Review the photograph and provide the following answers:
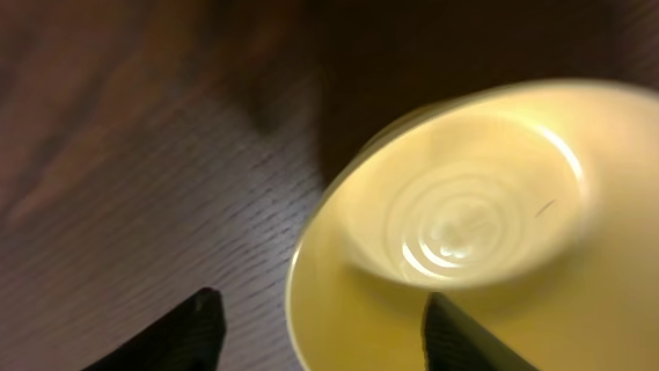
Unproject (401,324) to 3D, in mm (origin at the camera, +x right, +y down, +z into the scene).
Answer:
(28, 54, 148)

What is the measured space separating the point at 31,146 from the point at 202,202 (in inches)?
2.56

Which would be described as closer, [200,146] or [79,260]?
[200,146]

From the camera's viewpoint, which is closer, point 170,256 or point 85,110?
point 85,110

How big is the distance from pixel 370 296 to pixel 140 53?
119 mm

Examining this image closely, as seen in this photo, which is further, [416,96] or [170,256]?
[170,256]

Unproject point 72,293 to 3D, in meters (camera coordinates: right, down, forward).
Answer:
(-0.113, 0.048, 0.161)

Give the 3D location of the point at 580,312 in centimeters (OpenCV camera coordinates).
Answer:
(8.9, 4.5, 13.4)

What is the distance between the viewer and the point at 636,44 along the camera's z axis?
0.116m

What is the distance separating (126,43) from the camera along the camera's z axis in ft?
0.389

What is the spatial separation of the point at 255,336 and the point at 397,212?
87 millimetres

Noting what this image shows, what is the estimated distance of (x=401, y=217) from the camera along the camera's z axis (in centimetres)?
13.9

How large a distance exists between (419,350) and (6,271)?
0.580ft

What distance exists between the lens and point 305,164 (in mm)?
134

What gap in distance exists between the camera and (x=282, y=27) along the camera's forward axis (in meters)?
0.116

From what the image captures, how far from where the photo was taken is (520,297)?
0.148 meters

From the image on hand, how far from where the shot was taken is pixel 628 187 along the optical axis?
121 millimetres

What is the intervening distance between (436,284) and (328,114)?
80 mm

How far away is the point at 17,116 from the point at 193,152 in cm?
6.4

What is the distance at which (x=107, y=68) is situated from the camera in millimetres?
122

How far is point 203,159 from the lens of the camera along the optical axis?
134mm
